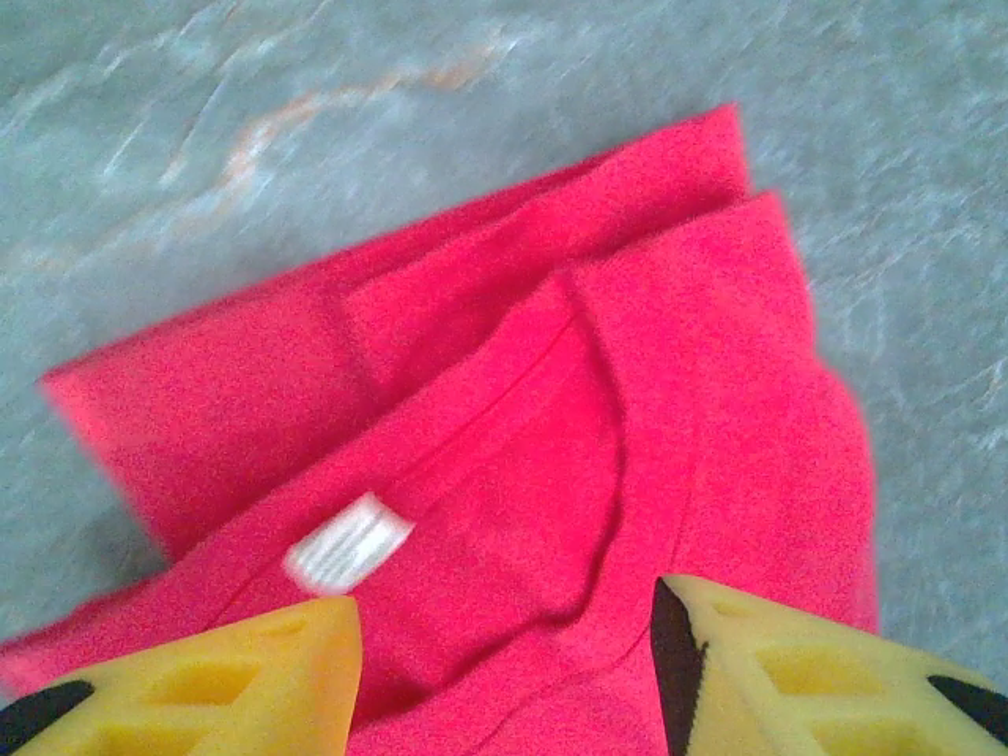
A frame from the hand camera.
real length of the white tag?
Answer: Approx. 2.8 centimeters
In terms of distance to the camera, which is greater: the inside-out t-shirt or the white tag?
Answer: The inside-out t-shirt
